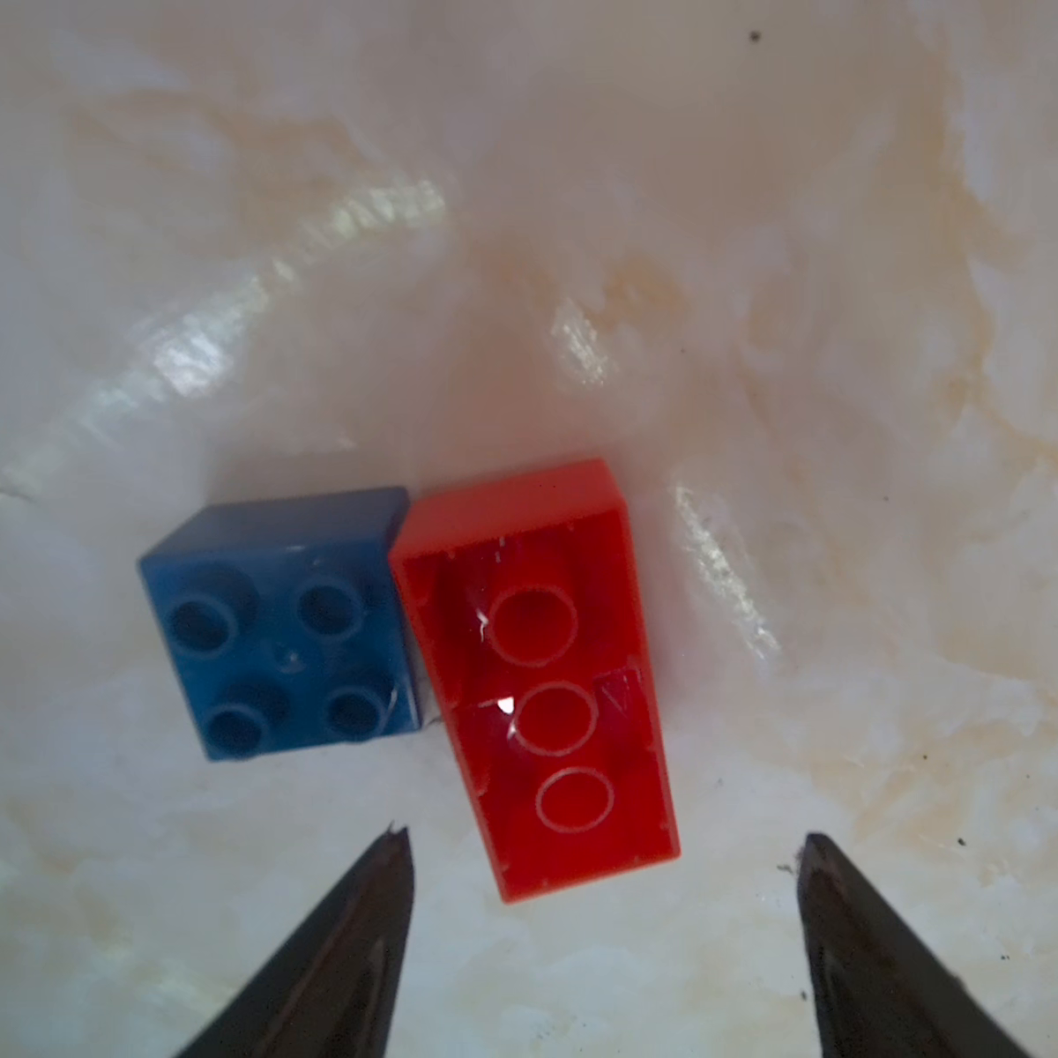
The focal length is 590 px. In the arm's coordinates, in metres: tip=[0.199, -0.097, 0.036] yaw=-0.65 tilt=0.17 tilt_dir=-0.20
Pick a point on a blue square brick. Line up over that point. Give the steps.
Blue square brick: pixel (270, 585)
Where the gripper would land: (592, 826)
Gap right in the picture ≈ -0.044 m
Gap up in the picture ≈ 0.045 m
Picture right, in the arm's axes = (cos(yaw), sin(yaw)) = (cos(-0.65), sin(-0.65)) = (0.796, -0.605)
Picture up, in the arm's axes = (-sin(yaw), cos(yaw)) = (0.605, 0.796)
Move = gap right * picture right + gap up * picture up = -0.044 * (0.796, -0.605) + 0.045 * (0.605, 0.796) = (-0.008, 0.062) m
Target = tip + move = (0.199, -0.097) + (-0.008, 0.062) = (0.191, -0.035) m
Length of the move = sqrt((-0.008)^2 + 0.062^2) = 0.063 m
Lined up already (within 0.02 m)? 0.063 >= 0.02, so no
